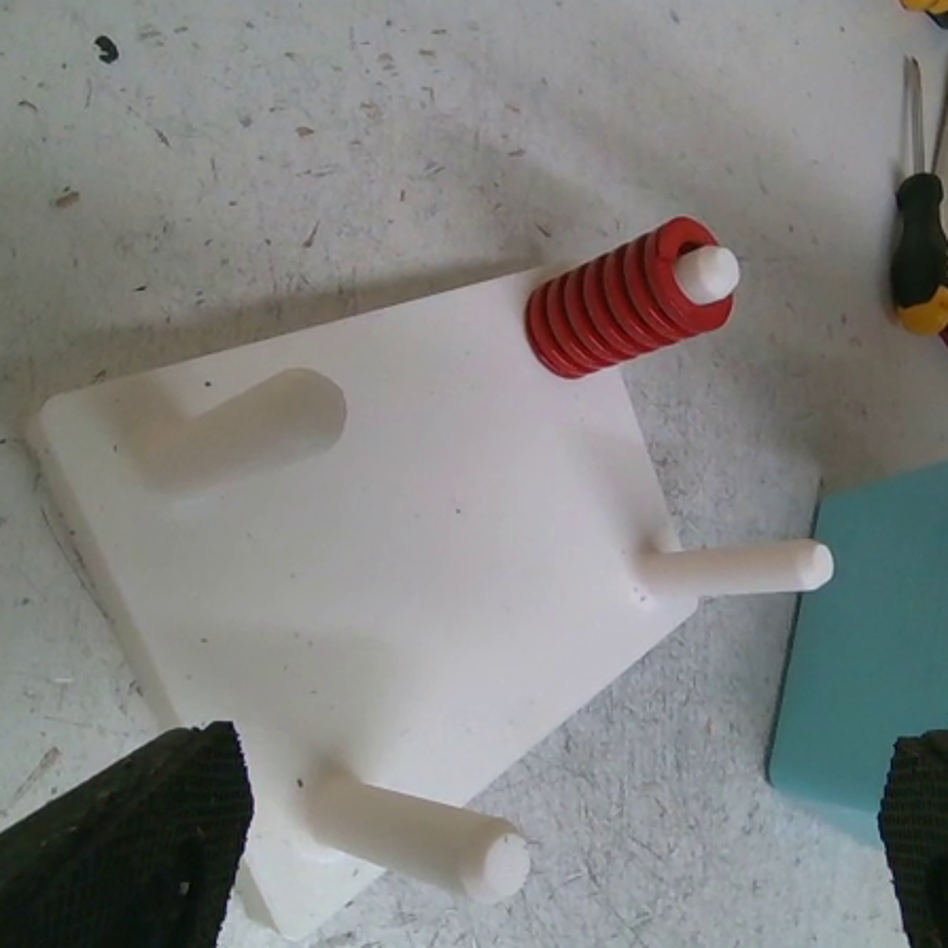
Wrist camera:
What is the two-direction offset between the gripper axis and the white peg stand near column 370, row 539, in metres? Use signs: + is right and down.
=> (-0.048, 0.022)
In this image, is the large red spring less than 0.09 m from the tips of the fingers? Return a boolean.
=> false
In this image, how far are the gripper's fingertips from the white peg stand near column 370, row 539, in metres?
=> 0.109
